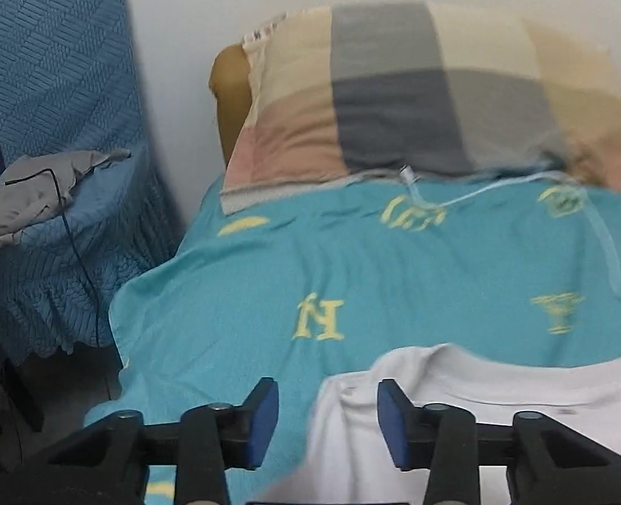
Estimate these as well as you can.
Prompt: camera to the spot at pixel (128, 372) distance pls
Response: Roughly 30.5 centimetres.

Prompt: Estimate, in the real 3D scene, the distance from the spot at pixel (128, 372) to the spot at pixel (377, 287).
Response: About 21.4 centimetres.

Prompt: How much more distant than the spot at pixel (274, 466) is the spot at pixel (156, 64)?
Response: 63.3 centimetres farther.

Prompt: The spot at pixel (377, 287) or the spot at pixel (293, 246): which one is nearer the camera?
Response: That would be the spot at pixel (377, 287).

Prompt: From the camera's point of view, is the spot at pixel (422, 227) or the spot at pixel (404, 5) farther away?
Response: Looks like the spot at pixel (404, 5).

